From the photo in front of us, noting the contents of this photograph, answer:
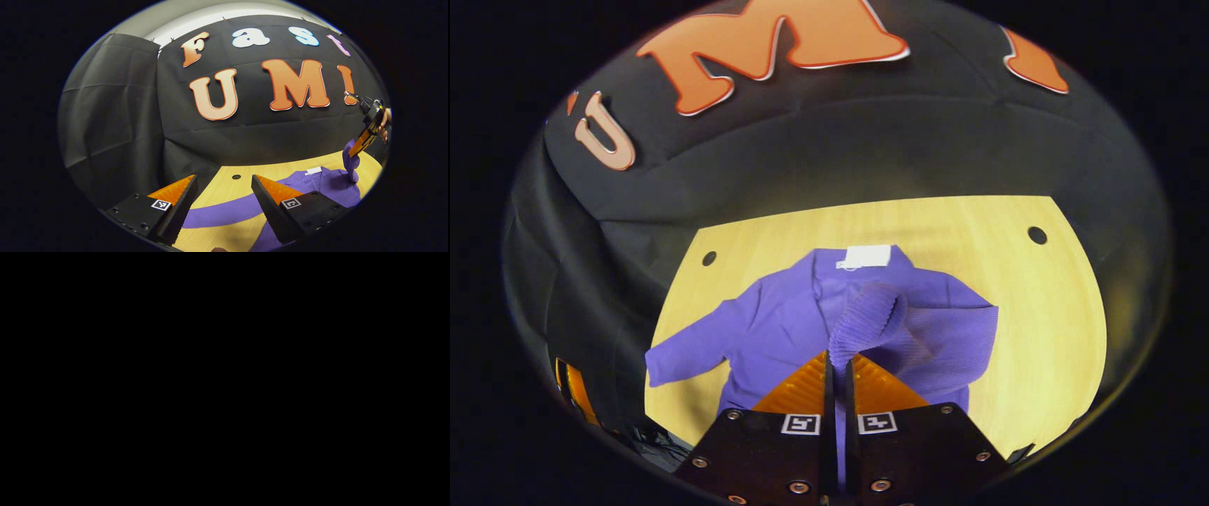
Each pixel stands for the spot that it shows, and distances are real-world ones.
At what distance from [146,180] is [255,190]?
81.3 cm

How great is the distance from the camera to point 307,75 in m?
0.435

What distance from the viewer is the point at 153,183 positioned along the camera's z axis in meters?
0.626

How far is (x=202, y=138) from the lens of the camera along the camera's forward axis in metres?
0.813

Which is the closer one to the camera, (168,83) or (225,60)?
(225,60)

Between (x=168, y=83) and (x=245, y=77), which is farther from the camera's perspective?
(x=168, y=83)

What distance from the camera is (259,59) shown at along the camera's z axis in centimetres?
51.3

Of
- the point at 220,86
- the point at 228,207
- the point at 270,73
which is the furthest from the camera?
the point at 220,86

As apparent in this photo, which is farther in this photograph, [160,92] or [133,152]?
[160,92]

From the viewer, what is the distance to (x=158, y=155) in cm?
75.3

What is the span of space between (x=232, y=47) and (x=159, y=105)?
74.5 cm

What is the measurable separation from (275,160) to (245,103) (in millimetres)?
488

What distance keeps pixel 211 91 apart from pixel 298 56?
0.624 metres

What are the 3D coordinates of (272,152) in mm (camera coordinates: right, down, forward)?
(327, 186, 684)

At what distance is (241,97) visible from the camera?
62.8cm

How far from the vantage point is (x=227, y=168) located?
794 millimetres

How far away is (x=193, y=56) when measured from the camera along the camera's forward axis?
0.635 meters

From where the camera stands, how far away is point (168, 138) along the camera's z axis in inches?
34.04

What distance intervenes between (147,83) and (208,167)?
3.092ft

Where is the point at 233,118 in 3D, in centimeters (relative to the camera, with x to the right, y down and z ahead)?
(6.4, -7.2, 69.0)

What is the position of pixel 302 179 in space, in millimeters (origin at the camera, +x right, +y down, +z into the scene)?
(432, 314, 436)

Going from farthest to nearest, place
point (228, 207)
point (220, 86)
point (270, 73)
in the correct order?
1. point (220, 86)
2. point (270, 73)
3. point (228, 207)

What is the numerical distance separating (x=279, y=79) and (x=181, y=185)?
2.180 ft
